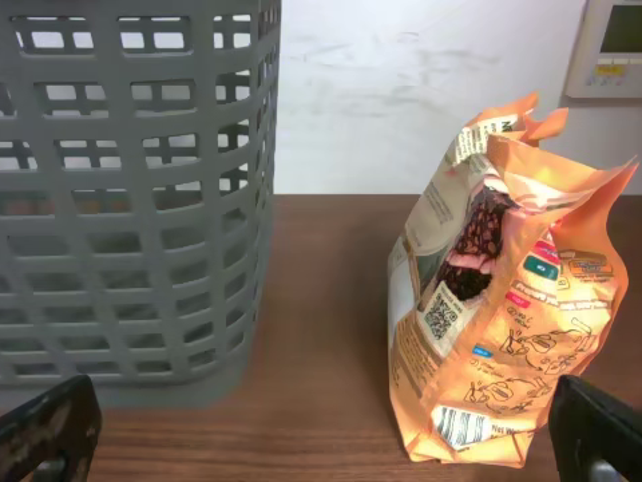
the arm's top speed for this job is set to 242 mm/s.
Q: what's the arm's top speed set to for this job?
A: it's set to 242 mm/s.
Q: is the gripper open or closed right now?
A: open
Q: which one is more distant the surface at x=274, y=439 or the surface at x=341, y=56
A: The surface at x=341, y=56
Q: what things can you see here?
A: grey basket, orange bag, wall panel, gripper fingers
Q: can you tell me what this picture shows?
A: a grey plastic basket with slotted sides and a crumpled orange bag sit on a brown wooden surface, with a pale wall behind them.
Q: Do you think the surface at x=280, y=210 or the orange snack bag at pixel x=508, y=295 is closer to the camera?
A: The orange snack bag at pixel x=508, y=295
